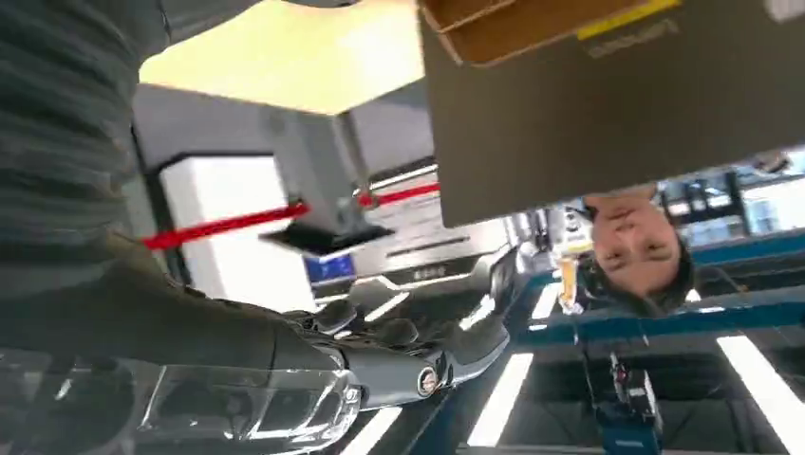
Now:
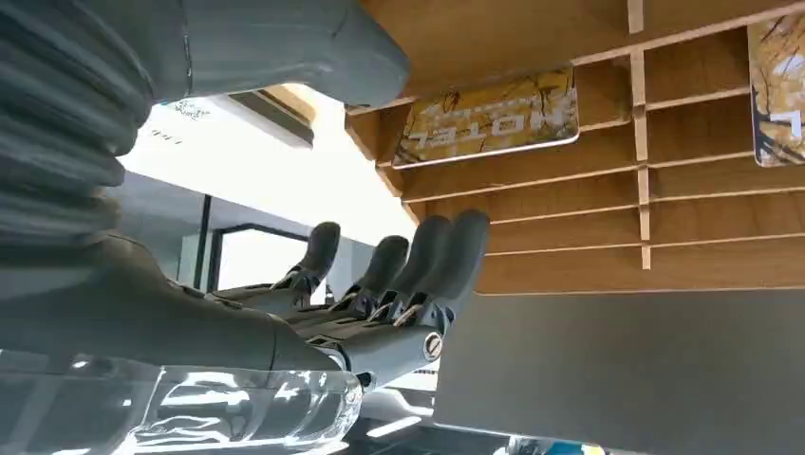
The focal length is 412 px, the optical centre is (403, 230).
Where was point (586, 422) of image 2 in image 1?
[586, 176]
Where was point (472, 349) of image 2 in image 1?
[467, 155]
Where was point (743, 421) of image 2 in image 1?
[720, 124]
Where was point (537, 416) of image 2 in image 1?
[542, 188]
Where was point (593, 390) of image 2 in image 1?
[587, 148]
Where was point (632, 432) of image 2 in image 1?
[628, 169]
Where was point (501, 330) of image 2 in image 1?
[490, 129]
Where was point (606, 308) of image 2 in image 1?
[583, 74]
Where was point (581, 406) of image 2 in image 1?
[579, 165]
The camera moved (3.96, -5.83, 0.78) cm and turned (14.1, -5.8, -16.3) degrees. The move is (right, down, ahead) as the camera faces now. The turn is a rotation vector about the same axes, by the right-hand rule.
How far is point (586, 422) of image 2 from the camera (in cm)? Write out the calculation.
In image 1: (586, 176)
Lens distortion: small
Without the rotation = (586, 176) rotated by (-14.1, 5.8, 16.3) degrees = (635, 340)
Disparity in y = 340 - 422 = -82 px
Pixels from centre = 340 - 230 = 110 px
Depth = (focal length · move down - pixels from centre · move ahead) / disparity = (412 · (-5.83) - 110 · 0.78) / (-82) = (-2401.96 - 85.8) / (-82) = -2487.76 / (-82) = 30.3 cm
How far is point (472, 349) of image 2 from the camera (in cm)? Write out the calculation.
In image 1: (467, 155)
Lens distortion: small
Without the rotation = (467, 155) rotated by (-14.1, 5.8, 16.3) degrees = (514, 283)
Disparity in y = 283 - 349 = -66 px
Pixels from centre = 283 - 230 = 53 px
Depth = (focal length · move down - pixels from centre · move ahead) / disparity = (412 · (-5.83) - 53 · 0.78) / (-66) = (-2401.96 - 41.34) / (-66) = -2443.3 / (-66) = 37.0 cm
